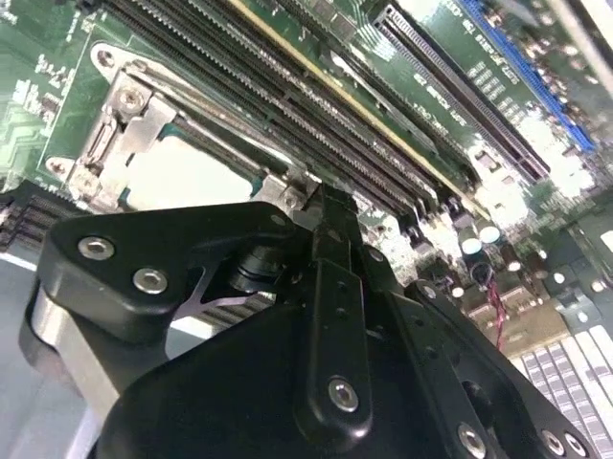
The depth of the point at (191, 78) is 12.9 cm.
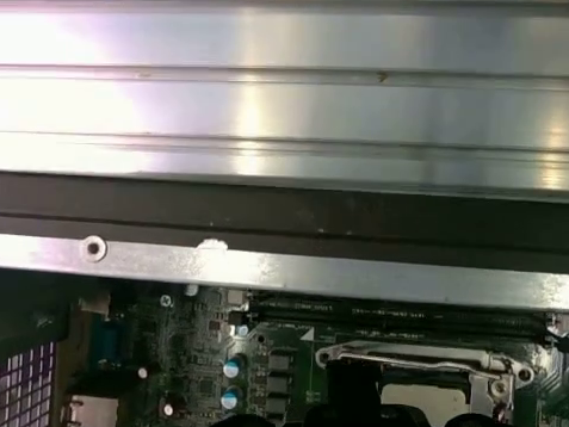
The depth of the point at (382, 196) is 8.2 cm.
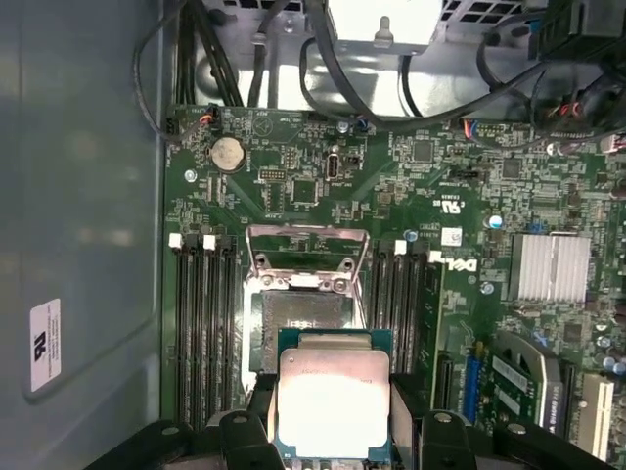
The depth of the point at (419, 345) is 25.0 cm.
